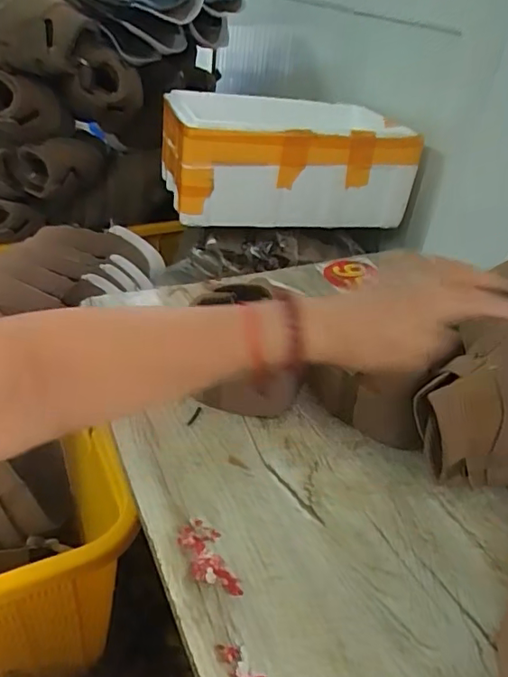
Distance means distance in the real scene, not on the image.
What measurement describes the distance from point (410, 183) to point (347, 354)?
66.4 centimetres

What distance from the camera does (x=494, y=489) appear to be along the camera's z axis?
0.541 metres

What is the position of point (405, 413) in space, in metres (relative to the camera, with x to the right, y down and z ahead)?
(0.157, 0.077, 0.560)

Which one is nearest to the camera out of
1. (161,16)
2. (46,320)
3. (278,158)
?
(46,320)

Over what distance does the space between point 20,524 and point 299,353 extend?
704 millimetres

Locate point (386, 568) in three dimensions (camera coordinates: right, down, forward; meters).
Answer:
(0.112, 0.193, 0.462)

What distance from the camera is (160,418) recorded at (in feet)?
1.871

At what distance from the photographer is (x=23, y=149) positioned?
108.8 cm

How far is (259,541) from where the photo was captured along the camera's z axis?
468mm

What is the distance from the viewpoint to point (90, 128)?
1.349 m

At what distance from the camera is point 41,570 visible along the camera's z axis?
563 mm

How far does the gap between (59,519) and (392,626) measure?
2.224ft

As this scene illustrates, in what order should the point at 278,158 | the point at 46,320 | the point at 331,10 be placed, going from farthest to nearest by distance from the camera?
the point at 331,10 > the point at 278,158 > the point at 46,320

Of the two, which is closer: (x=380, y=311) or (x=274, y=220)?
(x=380, y=311)

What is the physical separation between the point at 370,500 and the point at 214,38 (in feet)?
3.625

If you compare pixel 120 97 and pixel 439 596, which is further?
pixel 120 97

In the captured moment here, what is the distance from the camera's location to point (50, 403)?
0.327 meters

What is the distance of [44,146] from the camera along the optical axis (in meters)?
1.104

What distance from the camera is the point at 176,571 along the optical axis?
1.433ft

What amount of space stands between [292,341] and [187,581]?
22.0cm

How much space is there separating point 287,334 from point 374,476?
0.251m

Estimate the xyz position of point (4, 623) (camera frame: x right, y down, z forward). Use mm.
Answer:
(-301, 342, 651)

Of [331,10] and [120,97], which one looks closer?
[120,97]
